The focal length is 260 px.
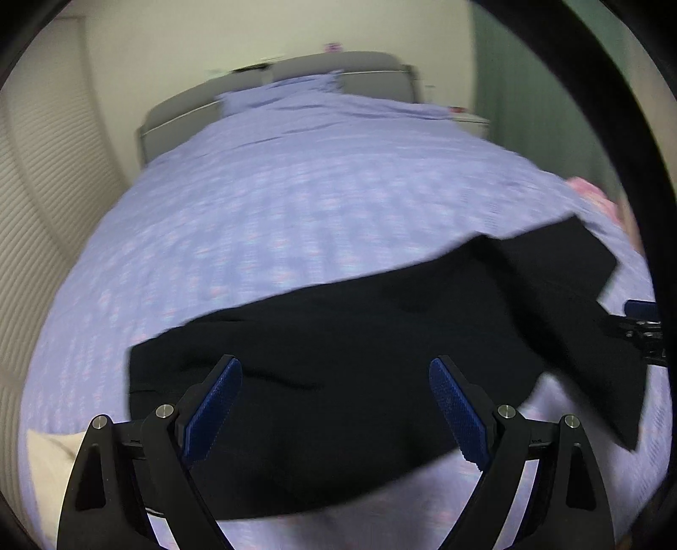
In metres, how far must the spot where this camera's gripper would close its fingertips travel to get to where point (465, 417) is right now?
0.074

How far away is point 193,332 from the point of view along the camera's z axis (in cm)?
28.5

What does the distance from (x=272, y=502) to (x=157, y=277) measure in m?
0.412

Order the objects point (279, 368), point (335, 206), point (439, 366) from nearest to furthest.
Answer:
point (439, 366) < point (279, 368) < point (335, 206)

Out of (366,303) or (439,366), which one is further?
(366,303)

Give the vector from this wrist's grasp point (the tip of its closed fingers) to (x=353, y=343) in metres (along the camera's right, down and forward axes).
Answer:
(0.020, 0.023, 0.131)

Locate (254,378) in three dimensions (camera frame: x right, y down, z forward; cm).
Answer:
(-8.1, 9.4, 24.7)

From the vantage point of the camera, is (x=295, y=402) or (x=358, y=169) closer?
(x=295, y=402)

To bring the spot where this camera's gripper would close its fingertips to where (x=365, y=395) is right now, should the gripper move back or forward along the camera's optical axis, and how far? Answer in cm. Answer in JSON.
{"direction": "forward", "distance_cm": 9.1}

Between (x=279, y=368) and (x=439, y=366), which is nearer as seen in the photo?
(x=439, y=366)

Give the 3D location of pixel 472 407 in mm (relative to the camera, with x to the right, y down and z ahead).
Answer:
(46, 40, 70)

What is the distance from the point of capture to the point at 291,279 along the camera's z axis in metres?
0.353

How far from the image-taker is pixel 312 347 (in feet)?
0.860

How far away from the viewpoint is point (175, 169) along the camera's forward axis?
877 mm

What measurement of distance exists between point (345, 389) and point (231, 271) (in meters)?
0.255

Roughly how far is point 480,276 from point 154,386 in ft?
1.451

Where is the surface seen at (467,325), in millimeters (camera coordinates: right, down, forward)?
(147, 42, 257)

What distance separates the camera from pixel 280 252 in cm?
39.5

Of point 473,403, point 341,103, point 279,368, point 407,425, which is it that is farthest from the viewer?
point 341,103

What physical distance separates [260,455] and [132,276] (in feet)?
1.453

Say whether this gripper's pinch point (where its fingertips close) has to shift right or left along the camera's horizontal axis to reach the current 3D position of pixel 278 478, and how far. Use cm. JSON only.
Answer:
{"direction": "left", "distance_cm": 4.9}

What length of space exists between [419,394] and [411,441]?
45 mm

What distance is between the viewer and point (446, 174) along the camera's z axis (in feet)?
1.714

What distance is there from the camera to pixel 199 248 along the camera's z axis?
43.4 cm

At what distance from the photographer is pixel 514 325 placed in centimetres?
25.4

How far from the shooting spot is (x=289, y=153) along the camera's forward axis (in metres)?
0.722

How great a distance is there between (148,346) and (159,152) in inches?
58.03
